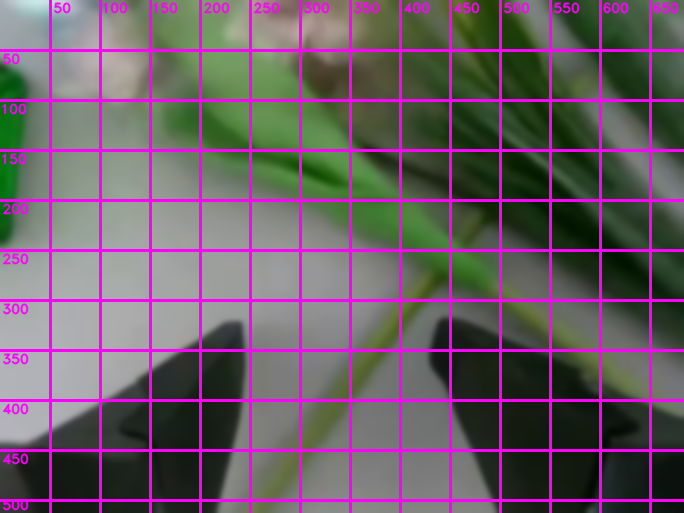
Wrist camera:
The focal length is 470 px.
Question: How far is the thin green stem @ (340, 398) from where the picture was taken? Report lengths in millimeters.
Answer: 108 mm.

